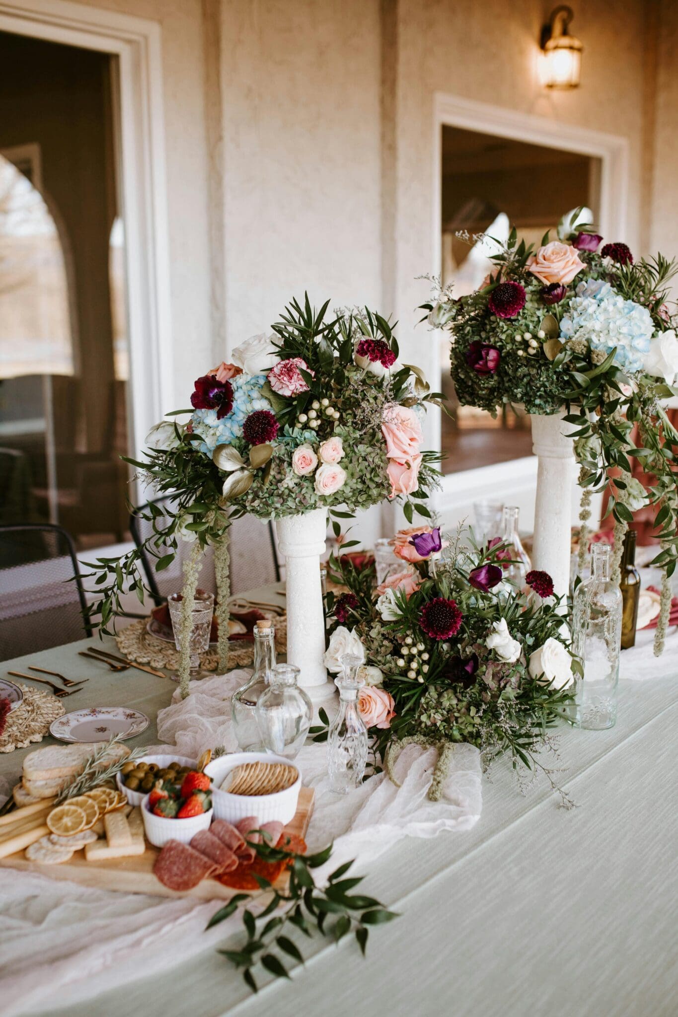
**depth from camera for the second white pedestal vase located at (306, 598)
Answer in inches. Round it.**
It's about 79 inches away.

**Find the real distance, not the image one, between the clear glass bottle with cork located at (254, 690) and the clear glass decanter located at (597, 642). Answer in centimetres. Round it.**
My estimate is 53 centimetres.

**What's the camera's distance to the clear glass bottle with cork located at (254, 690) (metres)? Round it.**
Roughly 1.81 metres from the viewpoint.

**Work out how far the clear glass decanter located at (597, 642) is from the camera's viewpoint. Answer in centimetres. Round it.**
202 centimetres.

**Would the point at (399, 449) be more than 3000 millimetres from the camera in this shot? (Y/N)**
N

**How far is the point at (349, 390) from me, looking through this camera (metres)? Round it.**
Roughly 1.88 metres from the viewpoint.

